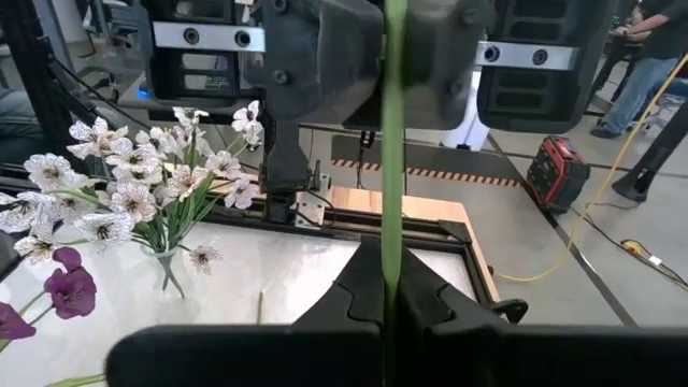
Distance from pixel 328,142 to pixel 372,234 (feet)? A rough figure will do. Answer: 7ft.
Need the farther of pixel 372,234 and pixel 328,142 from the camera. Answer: Pixel 328,142.
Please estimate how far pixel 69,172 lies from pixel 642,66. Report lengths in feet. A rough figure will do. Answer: 13ft.
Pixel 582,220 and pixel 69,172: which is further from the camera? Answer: Pixel 582,220.
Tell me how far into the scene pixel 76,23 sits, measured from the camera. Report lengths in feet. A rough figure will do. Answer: 8ft.
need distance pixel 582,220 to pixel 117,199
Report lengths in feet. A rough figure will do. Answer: 9ft.
